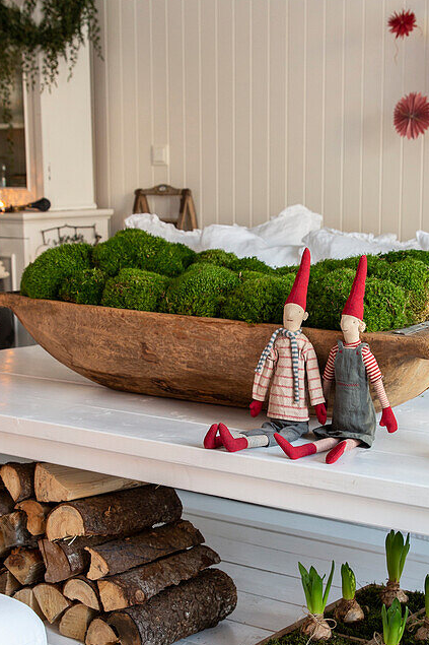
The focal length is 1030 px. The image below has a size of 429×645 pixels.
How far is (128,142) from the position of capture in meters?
4.72

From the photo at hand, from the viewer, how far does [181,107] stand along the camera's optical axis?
452cm

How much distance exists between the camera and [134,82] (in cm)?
465

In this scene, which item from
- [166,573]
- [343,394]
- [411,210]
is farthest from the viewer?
[411,210]

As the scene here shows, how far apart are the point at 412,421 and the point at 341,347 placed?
263 millimetres

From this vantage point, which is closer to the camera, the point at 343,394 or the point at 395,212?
the point at 343,394

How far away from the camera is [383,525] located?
1.57 meters

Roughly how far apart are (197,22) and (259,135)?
1.87 feet

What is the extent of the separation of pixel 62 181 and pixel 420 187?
1.63m

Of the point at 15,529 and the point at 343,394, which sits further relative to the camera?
the point at 15,529

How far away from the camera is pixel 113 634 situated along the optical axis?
204cm

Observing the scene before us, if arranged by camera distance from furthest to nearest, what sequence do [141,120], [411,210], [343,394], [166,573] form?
[141,120], [411,210], [166,573], [343,394]

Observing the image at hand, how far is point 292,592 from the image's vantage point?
2325 millimetres

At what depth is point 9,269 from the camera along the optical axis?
14.7ft

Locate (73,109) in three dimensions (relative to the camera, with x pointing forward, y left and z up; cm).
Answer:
(461, 61, 93)

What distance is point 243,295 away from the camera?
1.95m

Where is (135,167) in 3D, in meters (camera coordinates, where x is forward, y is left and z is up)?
(4.70, 0.35, 0.70)

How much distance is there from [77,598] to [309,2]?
2766 mm

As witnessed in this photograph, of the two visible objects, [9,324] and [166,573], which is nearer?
[166,573]

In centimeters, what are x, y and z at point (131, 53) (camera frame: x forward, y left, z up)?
(464, 36, 118)

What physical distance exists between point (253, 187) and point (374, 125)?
628 mm

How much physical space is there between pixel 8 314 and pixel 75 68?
1114mm

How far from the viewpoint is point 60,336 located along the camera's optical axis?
7.05 ft
